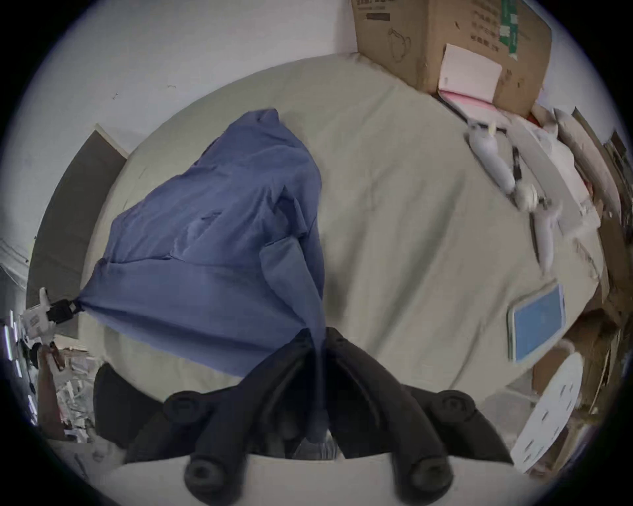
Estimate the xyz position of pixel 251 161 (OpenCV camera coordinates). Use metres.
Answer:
(-0.096, -0.134, 0.244)

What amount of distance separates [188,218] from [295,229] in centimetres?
16.5

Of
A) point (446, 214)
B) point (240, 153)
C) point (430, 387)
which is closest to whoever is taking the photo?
point (430, 387)

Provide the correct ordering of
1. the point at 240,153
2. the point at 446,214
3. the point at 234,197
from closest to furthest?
the point at 446,214
the point at 234,197
the point at 240,153

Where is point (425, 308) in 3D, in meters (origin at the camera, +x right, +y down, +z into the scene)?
(0.108, 0.055, 0.160)

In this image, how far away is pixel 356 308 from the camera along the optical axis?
6.85 inches

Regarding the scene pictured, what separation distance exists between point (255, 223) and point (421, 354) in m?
0.231

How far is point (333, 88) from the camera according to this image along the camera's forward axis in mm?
344

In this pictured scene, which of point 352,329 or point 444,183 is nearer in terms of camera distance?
point 352,329

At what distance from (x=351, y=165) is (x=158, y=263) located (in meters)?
0.313

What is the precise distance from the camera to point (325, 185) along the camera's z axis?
0.755ft

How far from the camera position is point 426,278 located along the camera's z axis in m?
0.170

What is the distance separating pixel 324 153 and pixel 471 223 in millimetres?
224

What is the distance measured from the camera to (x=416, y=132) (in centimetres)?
24.6

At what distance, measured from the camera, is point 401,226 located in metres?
0.194

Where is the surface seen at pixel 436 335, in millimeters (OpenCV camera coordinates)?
(119, 81, 149)

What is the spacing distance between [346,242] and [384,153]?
0.509ft

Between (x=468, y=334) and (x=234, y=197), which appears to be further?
(x=234, y=197)

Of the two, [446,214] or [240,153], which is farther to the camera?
[240,153]

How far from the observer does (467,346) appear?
13.6 centimetres

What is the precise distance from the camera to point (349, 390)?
0.216ft

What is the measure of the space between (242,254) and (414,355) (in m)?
0.214

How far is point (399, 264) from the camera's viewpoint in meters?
0.181
